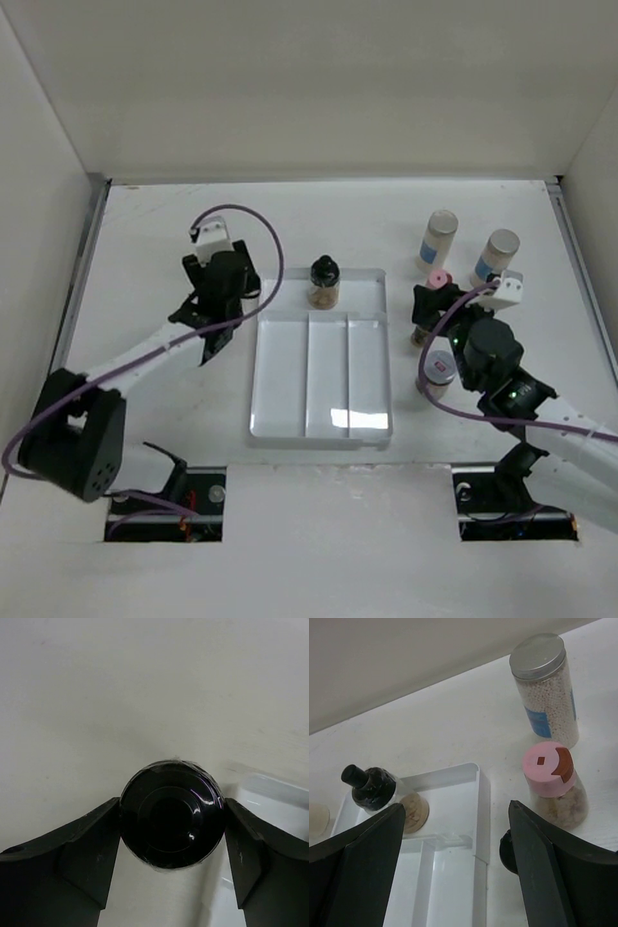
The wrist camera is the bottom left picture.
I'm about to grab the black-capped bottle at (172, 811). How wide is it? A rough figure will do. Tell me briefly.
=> Somewhere near 0.05 metres.
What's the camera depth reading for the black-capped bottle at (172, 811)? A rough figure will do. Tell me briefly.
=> Estimated at 0.12 metres.
